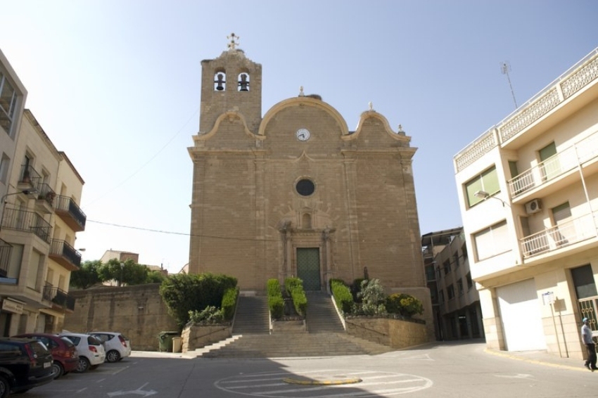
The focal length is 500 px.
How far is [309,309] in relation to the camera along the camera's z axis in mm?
23125

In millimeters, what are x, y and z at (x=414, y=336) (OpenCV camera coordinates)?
(5377, 6390, 23062)

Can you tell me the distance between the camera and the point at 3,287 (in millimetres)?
17172

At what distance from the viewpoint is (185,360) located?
17.2 meters

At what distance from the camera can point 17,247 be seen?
18250mm

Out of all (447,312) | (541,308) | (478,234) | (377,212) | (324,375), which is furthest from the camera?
(447,312)

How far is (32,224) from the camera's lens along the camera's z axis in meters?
19.8

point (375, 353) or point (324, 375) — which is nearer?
point (324, 375)

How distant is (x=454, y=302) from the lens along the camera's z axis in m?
35.7

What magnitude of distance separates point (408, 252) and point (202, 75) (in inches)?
686

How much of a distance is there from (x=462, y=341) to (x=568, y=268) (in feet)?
38.6

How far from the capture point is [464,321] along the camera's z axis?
3509 centimetres

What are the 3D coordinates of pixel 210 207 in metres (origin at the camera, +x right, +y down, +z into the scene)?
(-5.06, 0.50, 28.20)

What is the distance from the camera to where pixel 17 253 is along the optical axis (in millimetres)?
18219

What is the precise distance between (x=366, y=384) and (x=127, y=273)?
37711 mm

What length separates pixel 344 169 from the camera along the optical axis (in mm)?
29453

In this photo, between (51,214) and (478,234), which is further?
(51,214)

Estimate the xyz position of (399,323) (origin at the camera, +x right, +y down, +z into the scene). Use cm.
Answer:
(436, 541, 2161)

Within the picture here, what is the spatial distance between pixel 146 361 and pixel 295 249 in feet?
39.3

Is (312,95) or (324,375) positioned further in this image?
(312,95)

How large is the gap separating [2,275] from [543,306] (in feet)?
54.8

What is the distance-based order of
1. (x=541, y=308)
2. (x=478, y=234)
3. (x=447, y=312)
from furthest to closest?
(x=447, y=312), (x=478, y=234), (x=541, y=308)

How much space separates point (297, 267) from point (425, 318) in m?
7.38
